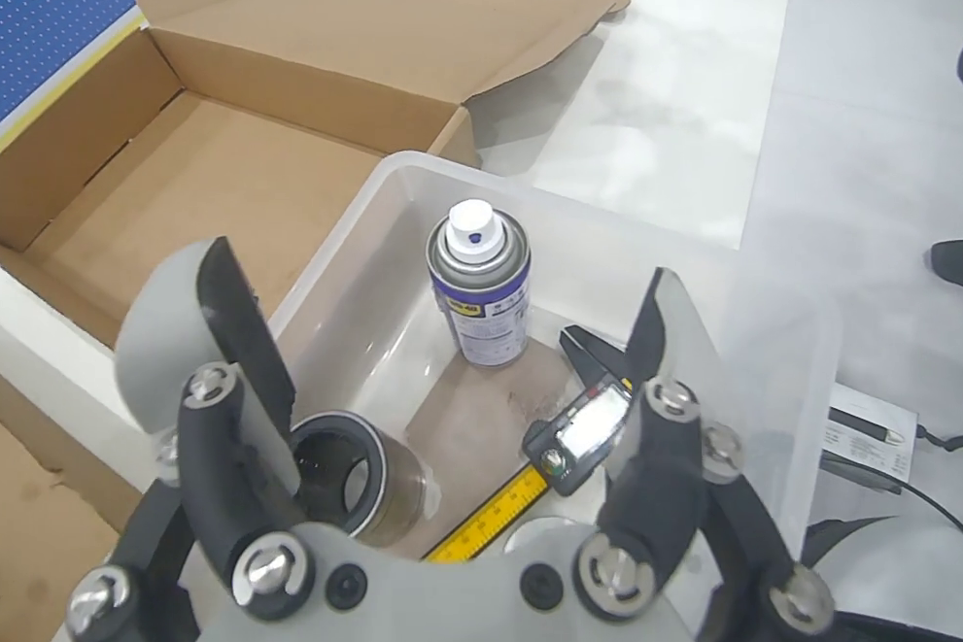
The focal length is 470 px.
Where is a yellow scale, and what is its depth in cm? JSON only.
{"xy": [578, 424], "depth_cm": 22.7}
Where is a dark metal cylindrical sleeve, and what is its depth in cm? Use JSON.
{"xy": [343, 473], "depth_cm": 20.1}
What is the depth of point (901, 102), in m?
1.18
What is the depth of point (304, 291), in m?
0.20
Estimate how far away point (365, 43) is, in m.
0.34
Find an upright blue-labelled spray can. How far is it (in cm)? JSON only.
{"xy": [477, 290], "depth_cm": 18.2}
